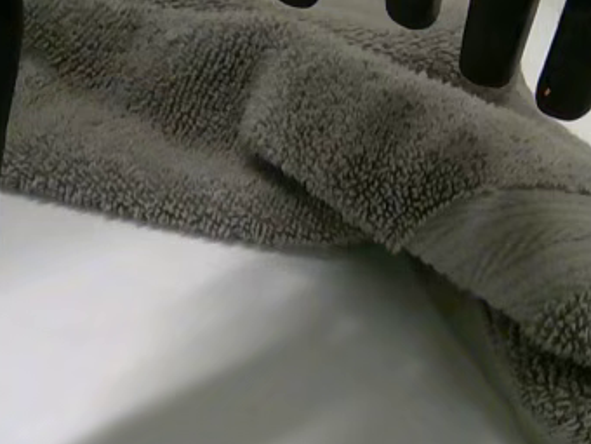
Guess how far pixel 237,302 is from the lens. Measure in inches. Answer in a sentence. Pixel 237,302 lies at roughly 10.4 inches from the camera.
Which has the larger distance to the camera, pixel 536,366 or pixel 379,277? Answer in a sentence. Of pixel 536,366 and pixel 379,277, the one sitting further away is pixel 379,277.
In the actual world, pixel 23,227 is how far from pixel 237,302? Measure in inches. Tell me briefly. Straight-line distance, pixel 23,227 to pixel 237,302: 3.6 inches.
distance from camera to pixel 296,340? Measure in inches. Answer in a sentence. The distance from the camera to pixel 296,340 is 10.0 inches.
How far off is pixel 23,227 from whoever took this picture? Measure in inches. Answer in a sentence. The range from the camera to pixel 23,227 is 10.8 inches.
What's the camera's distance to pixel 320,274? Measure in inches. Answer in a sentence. By my estimate, pixel 320,274 is 11.0 inches from the camera.
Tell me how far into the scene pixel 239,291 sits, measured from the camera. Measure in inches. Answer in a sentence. From the lens, pixel 239,291 is about 10.5 inches away.
